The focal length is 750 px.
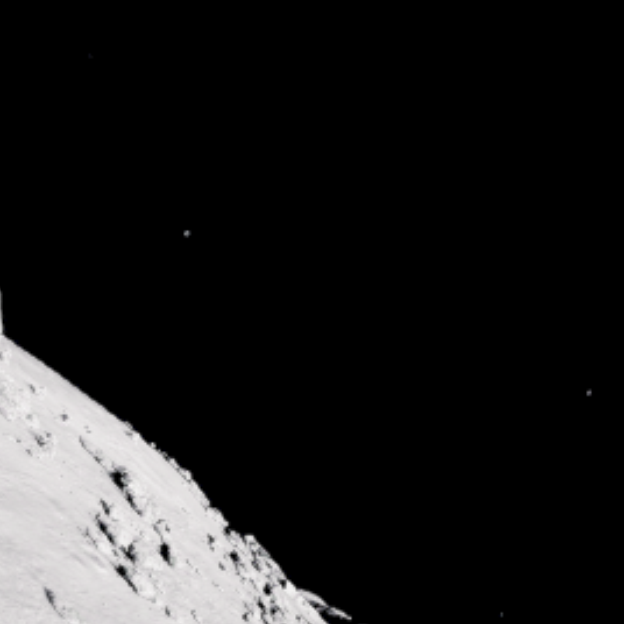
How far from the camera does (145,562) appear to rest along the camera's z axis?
20.3 meters

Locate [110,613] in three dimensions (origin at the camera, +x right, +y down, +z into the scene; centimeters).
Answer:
(-465, 693, 1609)

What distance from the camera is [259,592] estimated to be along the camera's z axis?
110 feet

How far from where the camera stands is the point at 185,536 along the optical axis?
97.1 feet

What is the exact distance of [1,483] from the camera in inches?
681

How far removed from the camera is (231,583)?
98.7 ft

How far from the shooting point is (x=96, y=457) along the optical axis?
2730cm

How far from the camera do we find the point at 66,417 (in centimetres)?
2754

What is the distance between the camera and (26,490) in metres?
18.3

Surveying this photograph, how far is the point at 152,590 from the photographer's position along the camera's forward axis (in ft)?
61.7
